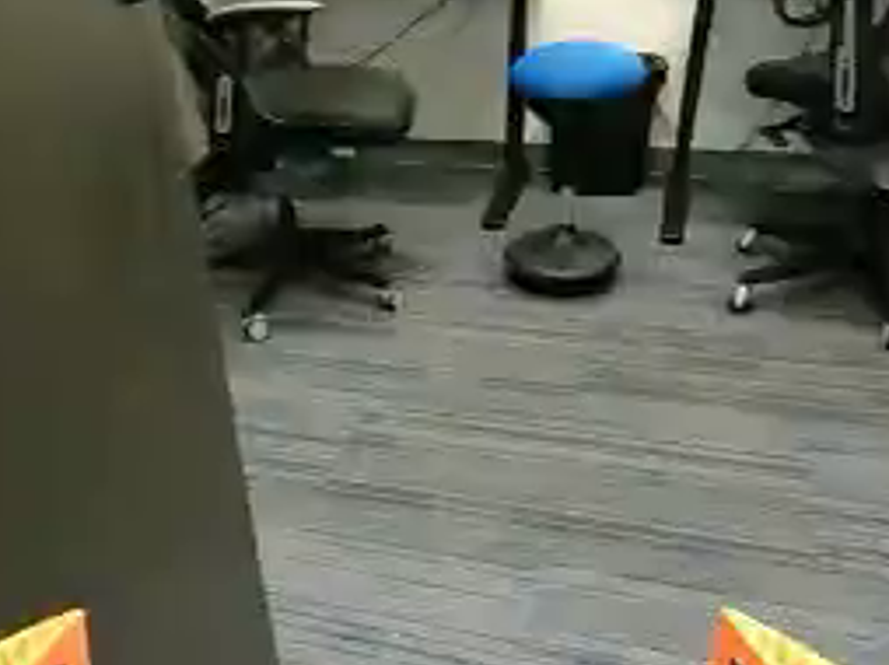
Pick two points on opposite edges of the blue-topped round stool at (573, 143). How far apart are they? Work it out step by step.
Physical span: about 60.1 cm
Endpoints: (543, 291), (595, 41)
Apparent span = sqrt((595 - 543)^2 + (291 - 41)^2) = 255 px
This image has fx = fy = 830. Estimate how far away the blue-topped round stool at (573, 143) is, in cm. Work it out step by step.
Distance = focal length * physical span / apparent span = 830 * 60.1 / 255 = 195.6 cm
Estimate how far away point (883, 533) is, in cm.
146.2
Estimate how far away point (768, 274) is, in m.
2.11
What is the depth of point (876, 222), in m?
2.12
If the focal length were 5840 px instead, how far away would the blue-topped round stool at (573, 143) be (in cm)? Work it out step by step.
Distance = focal length * physical span / apparent span = 5840 * 60.1 / 255 = 1376.4 cm
